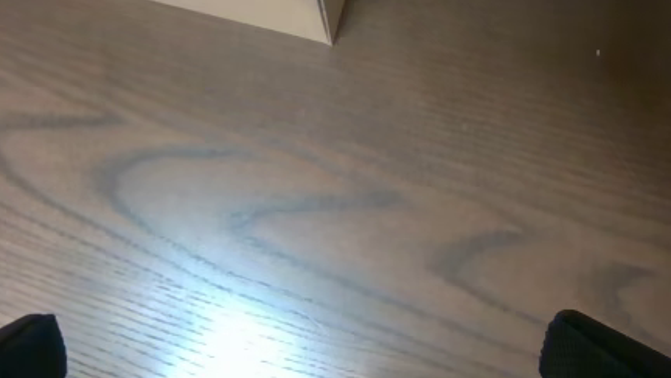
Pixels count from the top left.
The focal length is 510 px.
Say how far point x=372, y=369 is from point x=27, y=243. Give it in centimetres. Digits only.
25.1
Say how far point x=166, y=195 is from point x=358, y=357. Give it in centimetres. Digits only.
16.4
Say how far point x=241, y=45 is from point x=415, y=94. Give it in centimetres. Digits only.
11.8
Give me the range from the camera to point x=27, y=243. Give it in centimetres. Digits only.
33.8
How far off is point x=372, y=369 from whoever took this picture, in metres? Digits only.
0.332
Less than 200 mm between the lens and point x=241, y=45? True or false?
False
